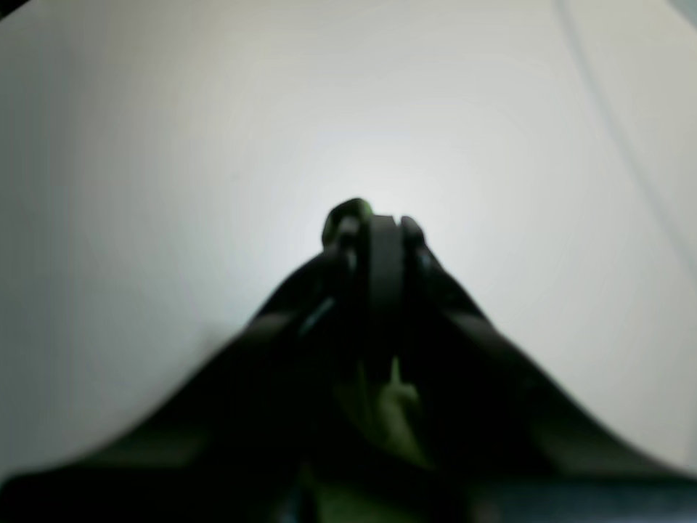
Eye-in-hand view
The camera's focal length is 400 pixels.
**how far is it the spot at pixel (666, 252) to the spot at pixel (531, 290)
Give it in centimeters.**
Roughly 12.4 cm

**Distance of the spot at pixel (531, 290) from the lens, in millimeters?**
Roughly 241 mm

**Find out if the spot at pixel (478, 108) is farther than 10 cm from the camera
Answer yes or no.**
Yes

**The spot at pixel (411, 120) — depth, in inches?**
Roughly 10.1 in

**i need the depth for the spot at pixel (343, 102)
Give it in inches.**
Roughly 9.8 in

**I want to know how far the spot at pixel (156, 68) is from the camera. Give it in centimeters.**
Roughly 22.9 cm

